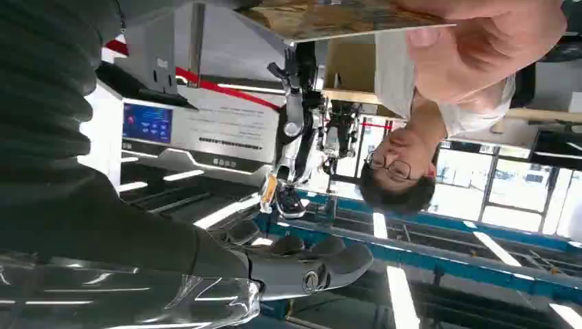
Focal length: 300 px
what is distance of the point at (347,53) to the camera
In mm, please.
~2430mm
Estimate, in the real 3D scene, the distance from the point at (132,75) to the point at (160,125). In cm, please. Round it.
~763cm
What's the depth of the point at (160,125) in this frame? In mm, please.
~8221mm
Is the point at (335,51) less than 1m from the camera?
no
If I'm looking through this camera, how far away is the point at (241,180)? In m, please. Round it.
~7.84m
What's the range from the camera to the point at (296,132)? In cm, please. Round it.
~179cm
